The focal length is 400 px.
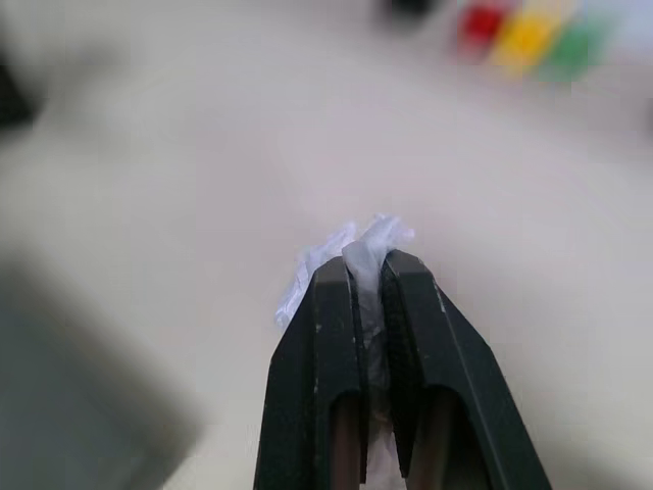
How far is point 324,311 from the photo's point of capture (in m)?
0.07

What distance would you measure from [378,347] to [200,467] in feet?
0.43

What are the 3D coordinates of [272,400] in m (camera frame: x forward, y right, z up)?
(0.061, -0.007, -0.023)

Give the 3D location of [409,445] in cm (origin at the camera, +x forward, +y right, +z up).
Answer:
(6.6, 1.4, -3.3)

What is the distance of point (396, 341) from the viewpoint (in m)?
0.07

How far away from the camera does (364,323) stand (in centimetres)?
8.1

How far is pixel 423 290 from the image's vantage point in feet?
0.24

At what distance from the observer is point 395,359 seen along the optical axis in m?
0.07

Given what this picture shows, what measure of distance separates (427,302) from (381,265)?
0.065ft

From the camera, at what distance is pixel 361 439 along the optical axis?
62 millimetres

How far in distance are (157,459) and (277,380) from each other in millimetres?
140

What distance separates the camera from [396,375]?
0.230ft

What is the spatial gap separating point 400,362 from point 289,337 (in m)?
0.02

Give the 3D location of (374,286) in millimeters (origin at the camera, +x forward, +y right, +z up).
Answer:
(84, 11, -8)

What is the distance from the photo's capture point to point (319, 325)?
6.7 centimetres

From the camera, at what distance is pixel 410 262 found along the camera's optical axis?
0.08 metres
